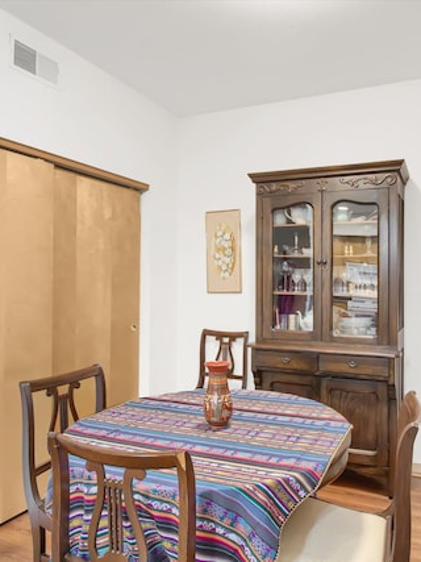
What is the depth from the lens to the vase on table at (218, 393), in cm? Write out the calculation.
Opposite edges: (216, 360), (219, 427)
Real span parallel to the image plane: about 26.5 cm
Span in pixels = sqrt((219 - 216)^2 + (427 - 360)^2) = 67 px
Focal length: about 430 px
Distance = focal length * real span / span in pixels = 430 * 26.5 / 67 = 170.1 cm
